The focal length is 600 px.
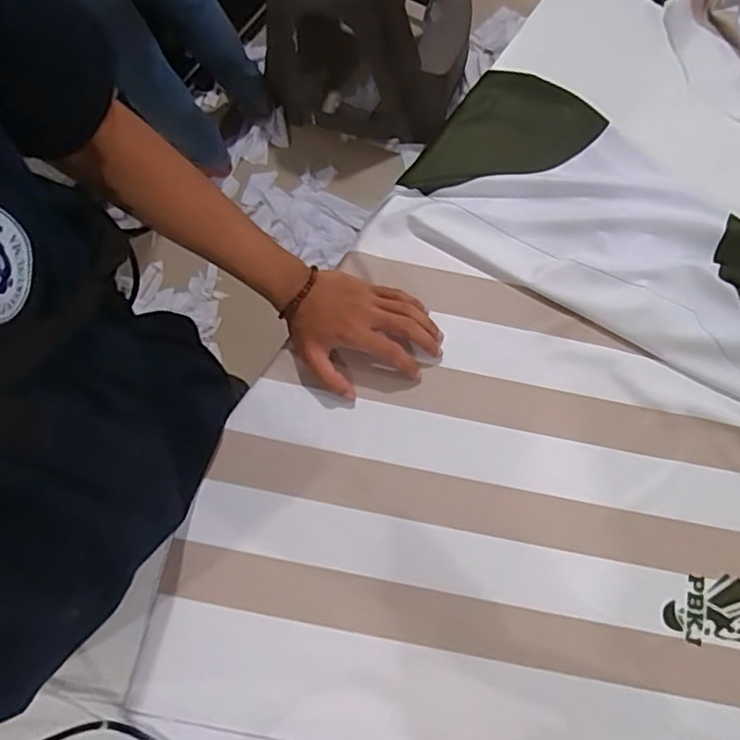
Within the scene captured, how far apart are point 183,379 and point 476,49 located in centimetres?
146.2

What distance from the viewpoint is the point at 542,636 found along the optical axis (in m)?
0.572

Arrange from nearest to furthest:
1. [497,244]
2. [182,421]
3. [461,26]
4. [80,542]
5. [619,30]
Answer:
[80,542], [182,421], [497,244], [619,30], [461,26]

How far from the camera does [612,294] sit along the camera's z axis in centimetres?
61.8

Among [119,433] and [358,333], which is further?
[358,333]

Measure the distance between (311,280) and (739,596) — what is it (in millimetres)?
523

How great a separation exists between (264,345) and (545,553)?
1.043 meters

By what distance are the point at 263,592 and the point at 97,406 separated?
0.276m

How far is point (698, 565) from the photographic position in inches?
22.68

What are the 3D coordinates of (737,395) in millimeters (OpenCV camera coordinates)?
(383, 25, 592)

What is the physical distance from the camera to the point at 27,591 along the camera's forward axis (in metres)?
0.363

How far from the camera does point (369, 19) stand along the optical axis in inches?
46.10

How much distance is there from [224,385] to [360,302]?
16.9cm

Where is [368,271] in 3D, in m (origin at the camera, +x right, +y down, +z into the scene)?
(0.000, -0.111, 0.652)

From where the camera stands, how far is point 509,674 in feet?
1.862

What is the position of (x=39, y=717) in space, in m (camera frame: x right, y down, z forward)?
(-0.280, 0.294, 0.564)

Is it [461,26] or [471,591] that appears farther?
[461,26]

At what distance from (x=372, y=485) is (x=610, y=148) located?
46.7 cm

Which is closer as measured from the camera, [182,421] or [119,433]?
[119,433]

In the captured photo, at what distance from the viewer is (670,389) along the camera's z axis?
1.973 ft

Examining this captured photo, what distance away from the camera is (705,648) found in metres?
0.563

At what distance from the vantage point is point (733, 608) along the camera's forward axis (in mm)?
566

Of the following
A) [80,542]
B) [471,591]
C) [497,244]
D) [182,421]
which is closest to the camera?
[80,542]
